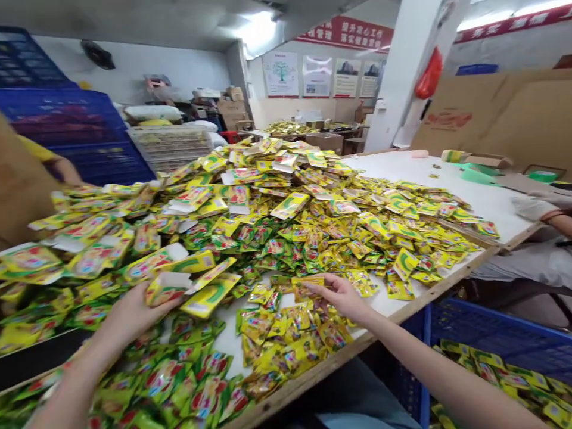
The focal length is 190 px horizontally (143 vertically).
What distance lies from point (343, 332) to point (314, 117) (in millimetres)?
4640

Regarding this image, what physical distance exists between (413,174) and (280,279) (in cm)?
131.5

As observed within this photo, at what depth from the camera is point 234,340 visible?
381mm

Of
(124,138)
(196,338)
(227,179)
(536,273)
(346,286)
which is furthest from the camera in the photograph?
(124,138)

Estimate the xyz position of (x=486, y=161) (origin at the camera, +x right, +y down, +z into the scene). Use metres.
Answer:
(2.392, -0.831, 2.064)

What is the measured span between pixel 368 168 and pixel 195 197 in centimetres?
122.1

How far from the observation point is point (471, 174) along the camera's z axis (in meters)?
1.051

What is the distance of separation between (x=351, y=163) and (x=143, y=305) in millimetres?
1455

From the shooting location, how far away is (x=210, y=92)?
3732 millimetres

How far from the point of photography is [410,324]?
60.4 cm

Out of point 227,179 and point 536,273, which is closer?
point 227,179

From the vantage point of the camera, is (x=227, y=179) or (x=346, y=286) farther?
(x=227, y=179)

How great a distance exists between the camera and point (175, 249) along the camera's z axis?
0.464 metres

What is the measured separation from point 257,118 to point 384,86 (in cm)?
311.9

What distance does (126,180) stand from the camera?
5.122ft

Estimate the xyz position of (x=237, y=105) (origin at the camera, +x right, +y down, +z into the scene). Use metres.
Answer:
(-0.969, -2.924, 3.891)

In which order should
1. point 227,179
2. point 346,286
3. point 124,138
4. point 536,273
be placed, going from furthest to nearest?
point 124,138 → point 536,273 → point 227,179 → point 346,286

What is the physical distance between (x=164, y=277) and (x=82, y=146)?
5.803 ft

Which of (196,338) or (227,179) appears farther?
(227,179)

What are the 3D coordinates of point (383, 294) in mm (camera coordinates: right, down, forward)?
(237, 255, 445)

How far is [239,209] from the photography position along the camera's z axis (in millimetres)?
534

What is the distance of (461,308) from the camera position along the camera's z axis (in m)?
0.645

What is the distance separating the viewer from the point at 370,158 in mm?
1422
